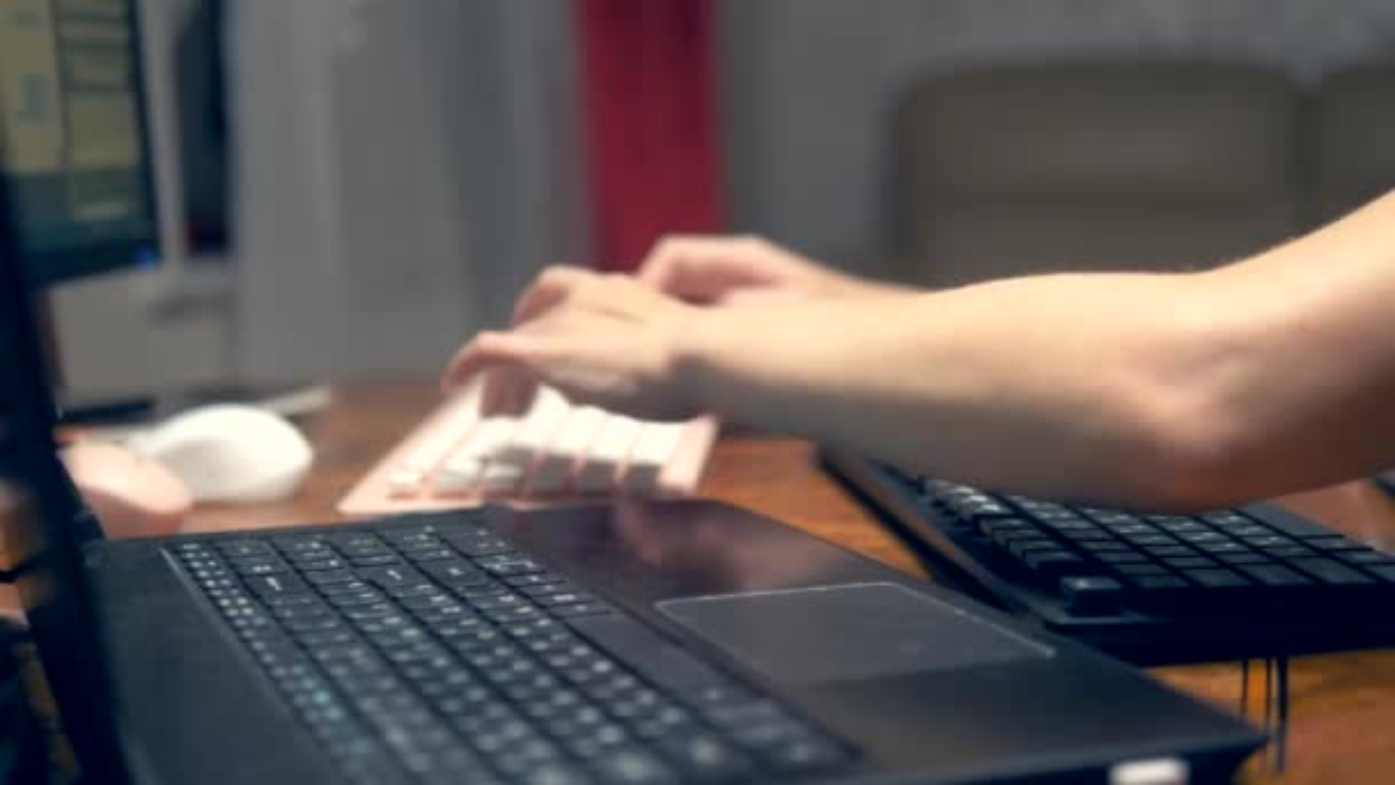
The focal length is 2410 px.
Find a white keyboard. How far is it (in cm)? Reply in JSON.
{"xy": [533, 455], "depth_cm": 128.7}
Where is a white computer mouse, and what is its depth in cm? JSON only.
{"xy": [230, 453], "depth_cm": 126.3}
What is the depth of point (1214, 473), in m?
0.96
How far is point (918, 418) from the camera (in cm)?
102.0
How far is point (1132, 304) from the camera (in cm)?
97.6
